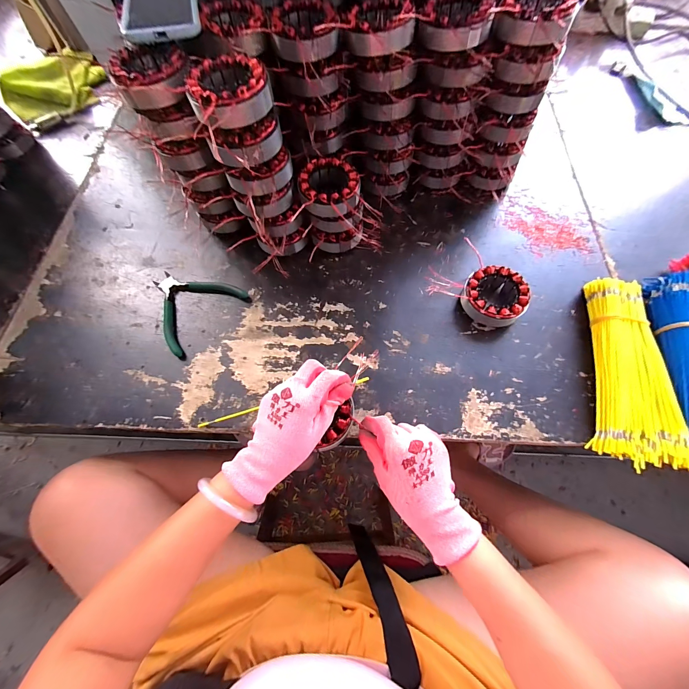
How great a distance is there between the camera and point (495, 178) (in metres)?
0.508

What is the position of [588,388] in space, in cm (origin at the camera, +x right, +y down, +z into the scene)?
(32.4, 5.9, 39.5)

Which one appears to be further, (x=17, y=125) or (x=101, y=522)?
(x=17, y=125)

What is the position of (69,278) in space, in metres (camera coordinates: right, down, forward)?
(-0.450, -0.109, 0.488)

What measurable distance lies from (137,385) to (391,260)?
0.421m

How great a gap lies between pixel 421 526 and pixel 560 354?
308 mm

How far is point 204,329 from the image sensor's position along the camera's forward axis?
450 mm

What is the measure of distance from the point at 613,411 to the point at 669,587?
20.1 centimetres

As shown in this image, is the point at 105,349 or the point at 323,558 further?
the point at 323,558

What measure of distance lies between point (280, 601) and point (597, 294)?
572mm

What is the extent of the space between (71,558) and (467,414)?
1.785ft

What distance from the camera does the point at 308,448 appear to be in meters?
0.311

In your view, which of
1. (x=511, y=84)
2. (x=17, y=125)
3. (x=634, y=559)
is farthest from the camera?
(x=17, y=125)

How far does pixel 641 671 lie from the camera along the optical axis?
31.1 cm

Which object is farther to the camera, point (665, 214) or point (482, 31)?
point (665, 214)

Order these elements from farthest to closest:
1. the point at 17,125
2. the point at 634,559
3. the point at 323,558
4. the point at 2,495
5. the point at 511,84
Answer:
1. the point at 2,495
2. the point at 17,125
3. the point at 323,558
4. the point at 511,84
5. the point at 634,559

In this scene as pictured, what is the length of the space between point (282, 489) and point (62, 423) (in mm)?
600

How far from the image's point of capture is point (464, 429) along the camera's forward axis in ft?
1.246

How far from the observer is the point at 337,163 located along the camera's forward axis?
1.412 feet

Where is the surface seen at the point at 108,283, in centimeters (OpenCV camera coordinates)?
(-38.5, -9.9, 48.6)

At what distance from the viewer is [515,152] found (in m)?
0.479

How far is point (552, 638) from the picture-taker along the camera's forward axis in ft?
0.833

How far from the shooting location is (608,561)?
0.368m
